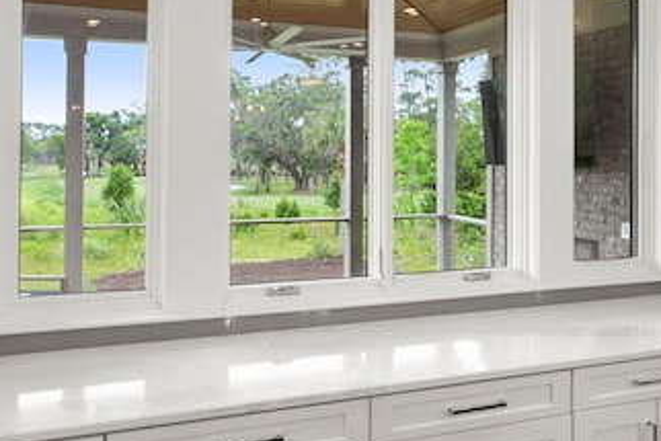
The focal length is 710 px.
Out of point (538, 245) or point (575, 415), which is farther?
point (538, 245)

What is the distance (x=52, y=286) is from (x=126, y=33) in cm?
90

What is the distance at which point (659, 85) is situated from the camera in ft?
10.5

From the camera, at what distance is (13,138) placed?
2.25 meters

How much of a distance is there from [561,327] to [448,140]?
0.86m

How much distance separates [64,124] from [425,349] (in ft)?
4.73

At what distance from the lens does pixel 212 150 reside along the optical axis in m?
2.45

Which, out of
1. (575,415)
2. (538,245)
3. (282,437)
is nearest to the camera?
(282,437)

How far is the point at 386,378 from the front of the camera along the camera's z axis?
2.13 metres

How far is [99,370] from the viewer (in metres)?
2.17

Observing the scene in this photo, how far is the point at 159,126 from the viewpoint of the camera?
2432 millimetres

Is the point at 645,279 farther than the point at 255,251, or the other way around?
the point at 645,279

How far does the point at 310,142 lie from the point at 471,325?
931 mm

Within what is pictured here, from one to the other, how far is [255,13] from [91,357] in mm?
1339

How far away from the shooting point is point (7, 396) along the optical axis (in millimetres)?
1948

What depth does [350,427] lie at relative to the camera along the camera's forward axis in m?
2.07

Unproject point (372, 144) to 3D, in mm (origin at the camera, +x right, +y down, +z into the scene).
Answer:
(166, -305, 2775)

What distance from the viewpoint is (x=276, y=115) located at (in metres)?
2.68

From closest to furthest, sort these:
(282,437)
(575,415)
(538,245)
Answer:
1. (282,437)
2. (575,415)
3. (538,245)

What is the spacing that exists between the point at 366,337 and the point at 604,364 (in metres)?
0.79

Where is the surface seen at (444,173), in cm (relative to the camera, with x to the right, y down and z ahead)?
(48, -20, 297)

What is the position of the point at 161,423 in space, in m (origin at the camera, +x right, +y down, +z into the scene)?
(-0.43, 0.51, 1.85)
